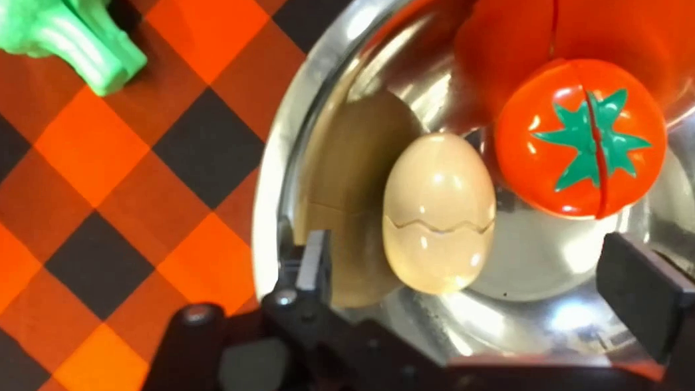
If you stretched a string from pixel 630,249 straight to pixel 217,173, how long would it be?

0.168m.

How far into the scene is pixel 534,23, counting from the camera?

0.162m.

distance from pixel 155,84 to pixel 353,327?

0.169m.

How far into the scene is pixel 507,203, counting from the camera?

0.203m.

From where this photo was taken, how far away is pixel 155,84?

0.222m.

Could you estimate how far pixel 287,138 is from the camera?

0.144m.

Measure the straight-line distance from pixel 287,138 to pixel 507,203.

0.105m.

